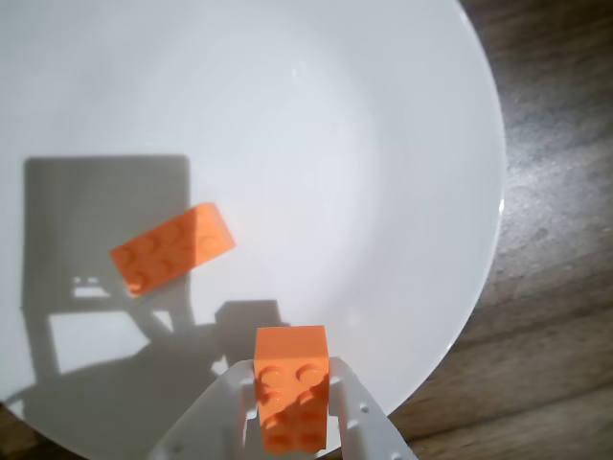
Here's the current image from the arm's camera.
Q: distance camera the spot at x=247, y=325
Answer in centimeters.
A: 11.6 cm
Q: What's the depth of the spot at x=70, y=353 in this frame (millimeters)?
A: 110 mm
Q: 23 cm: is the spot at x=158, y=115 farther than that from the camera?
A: no
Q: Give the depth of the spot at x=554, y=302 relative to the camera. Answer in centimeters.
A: 11.6 cm
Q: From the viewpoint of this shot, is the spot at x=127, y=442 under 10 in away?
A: yes
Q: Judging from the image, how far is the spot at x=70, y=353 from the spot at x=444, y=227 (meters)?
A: 0.126 m
